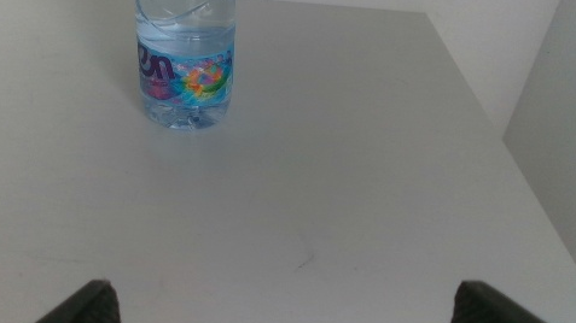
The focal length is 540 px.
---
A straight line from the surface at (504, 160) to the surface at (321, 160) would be 13cm long.
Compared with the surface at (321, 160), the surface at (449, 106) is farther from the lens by 9cm.
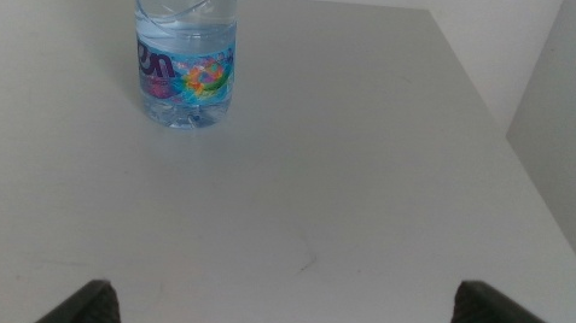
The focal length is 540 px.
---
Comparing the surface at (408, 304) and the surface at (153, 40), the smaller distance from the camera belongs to the surface at (408, 304).
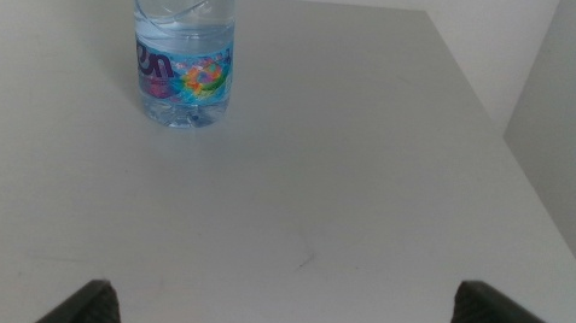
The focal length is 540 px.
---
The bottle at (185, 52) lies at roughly 34cm from the camera.
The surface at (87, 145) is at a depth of 35cm.
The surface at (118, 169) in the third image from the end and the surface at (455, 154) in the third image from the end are 24cm apart.
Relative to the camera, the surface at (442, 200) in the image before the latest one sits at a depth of 35cm.
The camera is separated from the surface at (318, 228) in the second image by 31cm.
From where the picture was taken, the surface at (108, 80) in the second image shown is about 42cm away.
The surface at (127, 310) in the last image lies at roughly 25cm from the camera.
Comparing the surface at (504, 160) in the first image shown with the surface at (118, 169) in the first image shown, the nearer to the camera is the surface at (118, 169) in the first image shown.
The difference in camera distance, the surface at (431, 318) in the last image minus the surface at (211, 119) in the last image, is -11cm.
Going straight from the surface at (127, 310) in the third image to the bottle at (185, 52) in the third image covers 16cm.
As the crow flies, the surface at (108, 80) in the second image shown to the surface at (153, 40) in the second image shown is 10cm.
